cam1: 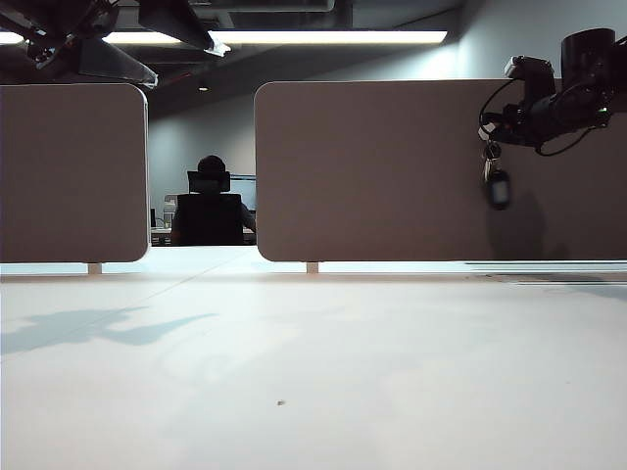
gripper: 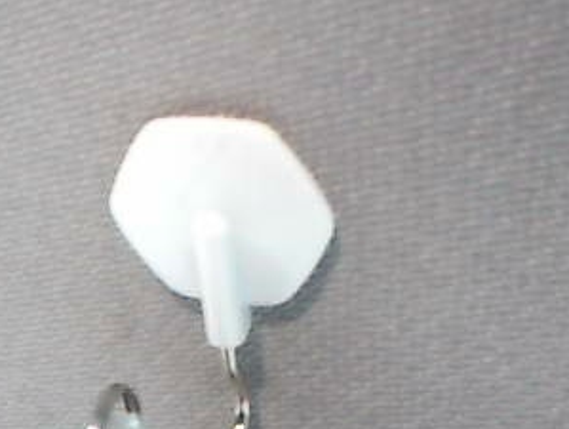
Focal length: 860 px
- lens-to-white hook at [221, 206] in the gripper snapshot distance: 12 centimetres
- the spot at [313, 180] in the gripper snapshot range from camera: 12 centimetres
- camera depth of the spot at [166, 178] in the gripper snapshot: 12 centimetres
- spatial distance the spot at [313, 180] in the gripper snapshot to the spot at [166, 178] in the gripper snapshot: 2 centimetres
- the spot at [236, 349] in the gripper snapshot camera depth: 13 centimetres
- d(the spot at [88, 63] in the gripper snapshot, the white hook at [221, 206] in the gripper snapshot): 3 centimetres
